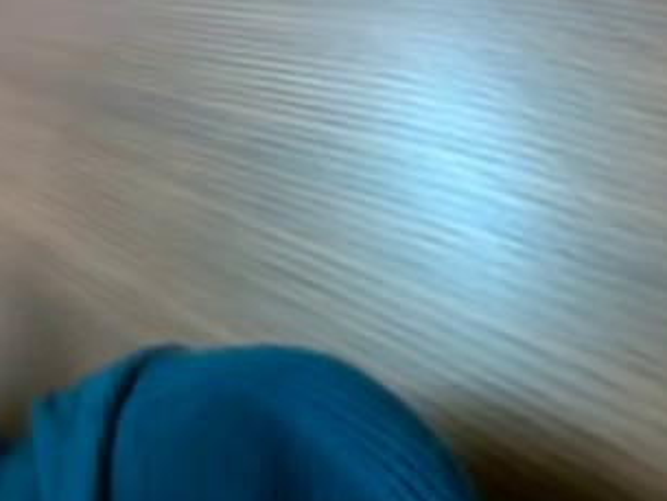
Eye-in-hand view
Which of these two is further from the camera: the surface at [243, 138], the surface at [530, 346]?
It's the surface at [243, 138].
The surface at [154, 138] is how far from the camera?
Depth: 0.182 metres.
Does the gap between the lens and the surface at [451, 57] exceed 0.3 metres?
no
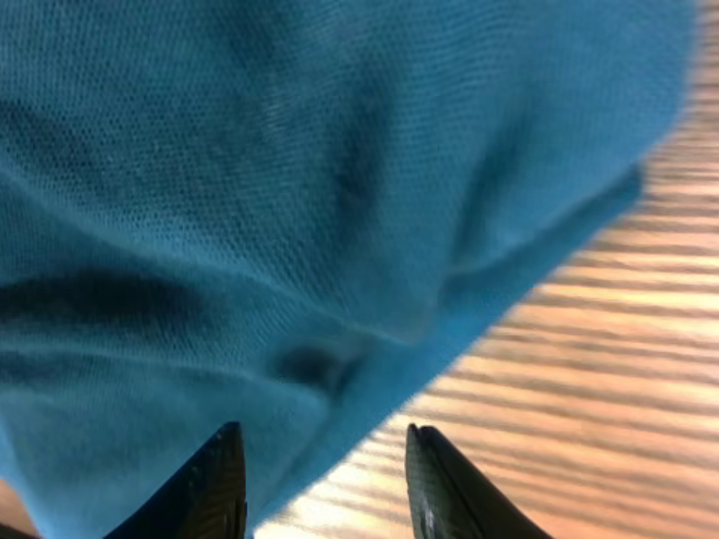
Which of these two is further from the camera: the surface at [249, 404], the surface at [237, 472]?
It's the surface at [249, 404].
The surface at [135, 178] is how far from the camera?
Depth: 0.110 metres.
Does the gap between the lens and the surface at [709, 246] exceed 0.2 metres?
no
